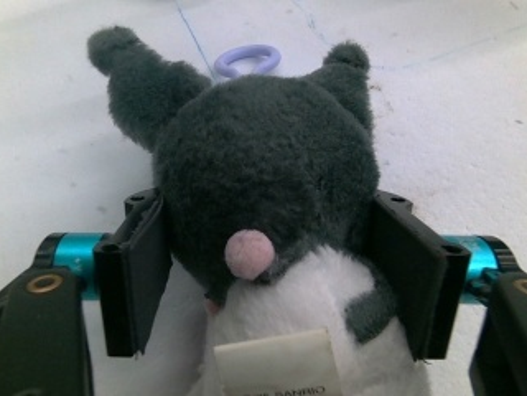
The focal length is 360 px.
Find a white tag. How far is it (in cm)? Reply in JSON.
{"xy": [275, 367], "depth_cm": 6.1}
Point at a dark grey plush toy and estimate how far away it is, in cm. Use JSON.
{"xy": [267, 174], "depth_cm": 7.3}
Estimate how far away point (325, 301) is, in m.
0.071
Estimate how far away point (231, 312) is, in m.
0.073
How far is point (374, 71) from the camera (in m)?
0.152
